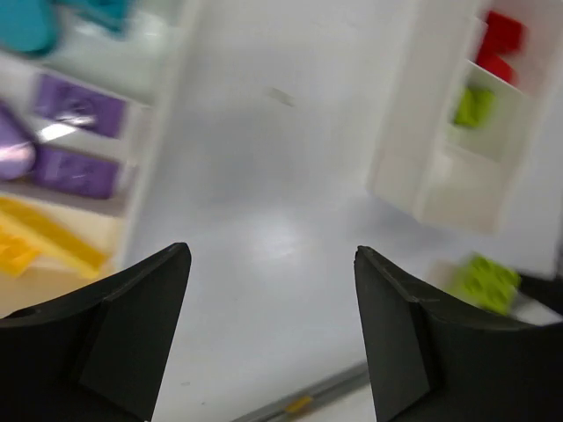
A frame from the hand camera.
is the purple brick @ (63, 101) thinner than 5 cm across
yep

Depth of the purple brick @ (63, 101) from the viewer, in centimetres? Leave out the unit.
27.3

